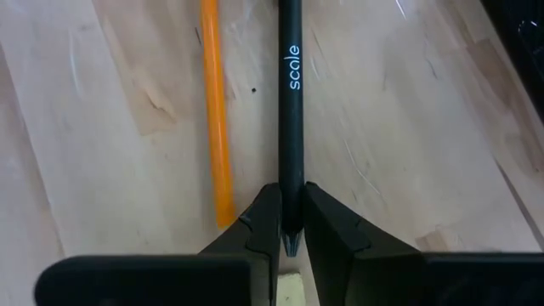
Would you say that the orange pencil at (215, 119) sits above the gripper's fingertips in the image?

Yes.

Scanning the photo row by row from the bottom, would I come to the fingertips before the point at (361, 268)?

No.

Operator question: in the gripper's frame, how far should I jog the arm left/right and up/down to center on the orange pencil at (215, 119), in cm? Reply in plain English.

Move the gripper 3.3 centimeters left and 2.9 centimeters up.

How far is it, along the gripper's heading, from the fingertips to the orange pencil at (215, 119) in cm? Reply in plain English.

Around 1.3 centimeters to go.

